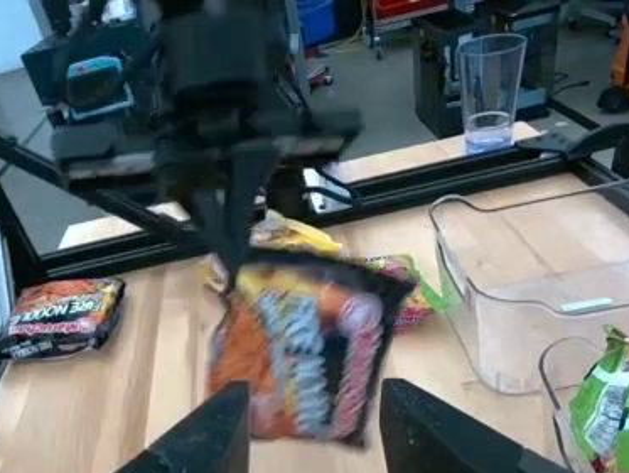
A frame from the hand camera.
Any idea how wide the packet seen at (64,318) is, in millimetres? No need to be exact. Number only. 125
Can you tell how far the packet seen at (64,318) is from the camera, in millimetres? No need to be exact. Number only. 615
